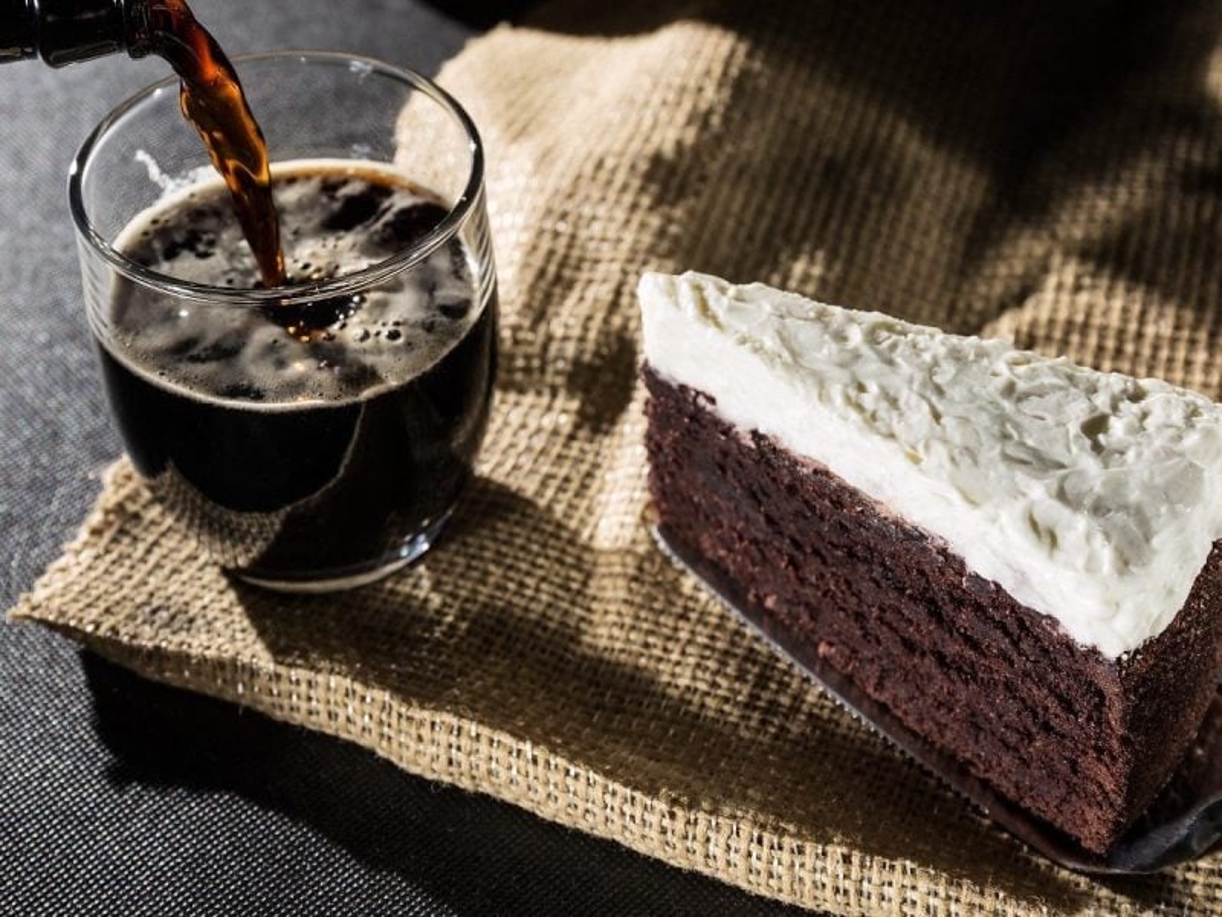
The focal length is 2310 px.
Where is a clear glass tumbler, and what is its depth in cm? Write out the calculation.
Position in the image: (266, 382)
Endpoints: (275, 57), (321, 589)
Size in pixels = sqrt((321 - 275)^2 + (589 - 57)^2) = 534 px
Actual size: about 10.4 cm
Distance = focal length * actual size / size in pixels = 2310 * 10.4 / 534 = 45.0 cm
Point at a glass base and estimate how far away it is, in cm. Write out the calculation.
Position in the image: (352, 573)
Endpoints: (231, 575), (445, 526)
Size in pixels = sqrt((445 - 231)^2 + (575 - 526)^2) = 220 px
Actual size: about 4.6 cm
Distance = focal length * actual size / size in pixels = 2310 * 4.6 / 220 = 48.3 cm
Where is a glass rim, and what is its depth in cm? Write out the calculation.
Position in the image: (295, 289)
Endpoints: (72, 219), (481, 170)
Size in pixels = sqrt((481 - 72)^2 + (219 - 170)^2) = 412 px
Actual size: about 7.7 cm
Distance = focal length * actual size / size in pixels = 2310 * 7.7 / 412 = 43.2 cm
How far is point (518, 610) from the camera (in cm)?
48.2
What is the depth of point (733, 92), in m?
0.57
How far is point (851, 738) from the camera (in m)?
0.46
